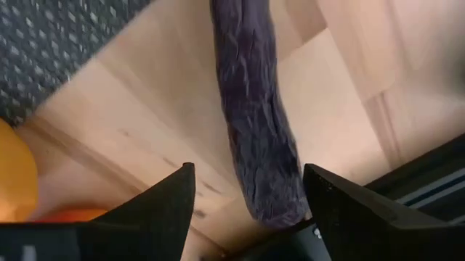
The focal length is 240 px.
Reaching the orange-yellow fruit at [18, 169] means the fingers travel ten centimetres left, zero centimetres up and one centimetre back.
